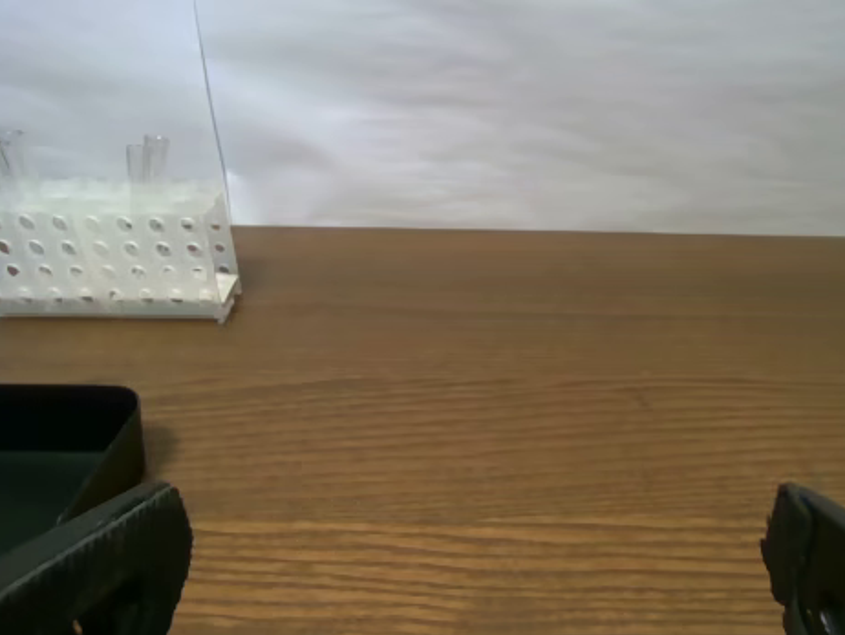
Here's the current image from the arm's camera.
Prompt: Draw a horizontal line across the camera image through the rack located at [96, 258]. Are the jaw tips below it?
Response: Yes

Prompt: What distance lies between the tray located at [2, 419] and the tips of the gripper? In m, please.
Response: 0.336 meters

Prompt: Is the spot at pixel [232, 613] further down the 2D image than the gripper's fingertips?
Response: Yes

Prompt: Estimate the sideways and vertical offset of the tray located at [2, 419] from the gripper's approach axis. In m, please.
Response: Left by 0.257 meters, down by 0.118 meters

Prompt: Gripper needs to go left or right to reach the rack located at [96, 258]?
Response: Left

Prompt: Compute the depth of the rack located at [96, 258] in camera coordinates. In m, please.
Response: 0.432 meters

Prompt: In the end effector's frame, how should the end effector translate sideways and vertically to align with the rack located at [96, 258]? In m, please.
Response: Left by 0.281 meters, down by 0.082 meters

